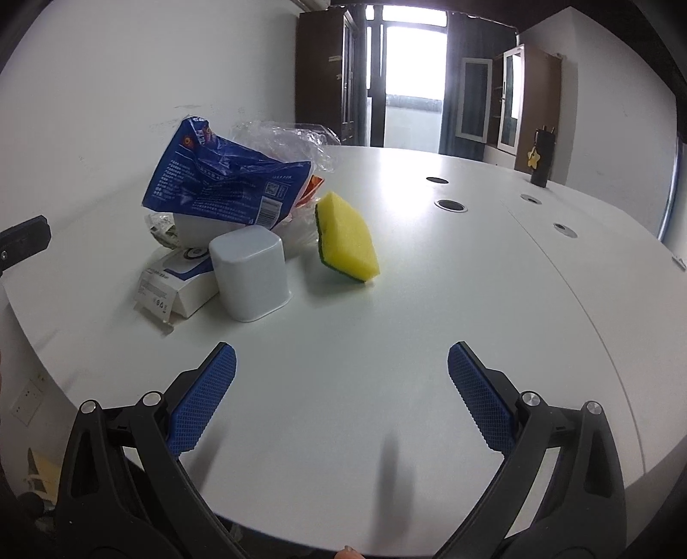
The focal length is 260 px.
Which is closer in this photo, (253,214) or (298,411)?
(298,411)

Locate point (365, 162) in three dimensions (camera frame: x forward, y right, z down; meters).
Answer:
(0.710, 0.059, -0.317)

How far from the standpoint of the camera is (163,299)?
18.6 cm

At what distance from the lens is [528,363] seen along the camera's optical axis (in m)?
0.16

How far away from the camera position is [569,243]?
0.34 meters

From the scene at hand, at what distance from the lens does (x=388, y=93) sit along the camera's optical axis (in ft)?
8.64

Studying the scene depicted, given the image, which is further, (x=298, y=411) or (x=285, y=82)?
(x=285, y=82)

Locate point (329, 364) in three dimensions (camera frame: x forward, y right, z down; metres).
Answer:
(0.173, -0.010, 0.063)

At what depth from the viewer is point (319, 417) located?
140 millimetres

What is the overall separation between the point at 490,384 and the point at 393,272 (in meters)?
0.19

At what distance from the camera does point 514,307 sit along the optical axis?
0.22m

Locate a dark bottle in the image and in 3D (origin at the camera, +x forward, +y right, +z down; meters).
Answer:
(541, 159), at (0.631, 0.655, -0.377)

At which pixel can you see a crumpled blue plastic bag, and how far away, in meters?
[218,184], 0.200 meters

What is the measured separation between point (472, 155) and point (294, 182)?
9.989 feet

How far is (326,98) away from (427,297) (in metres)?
2.26

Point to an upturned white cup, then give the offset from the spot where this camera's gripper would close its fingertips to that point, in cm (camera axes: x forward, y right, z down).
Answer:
[251,275], offset (5.7, -7.0, -3.5)

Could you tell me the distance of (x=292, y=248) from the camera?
0.29m

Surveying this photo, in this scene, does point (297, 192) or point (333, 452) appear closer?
point (333, 452)

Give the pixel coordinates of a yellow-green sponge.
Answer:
[348,239]

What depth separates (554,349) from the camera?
0.17m

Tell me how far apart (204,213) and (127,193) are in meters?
0.75

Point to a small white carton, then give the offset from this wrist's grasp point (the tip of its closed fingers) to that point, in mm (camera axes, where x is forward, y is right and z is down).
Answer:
[176,284], offset (61, -143, -27)
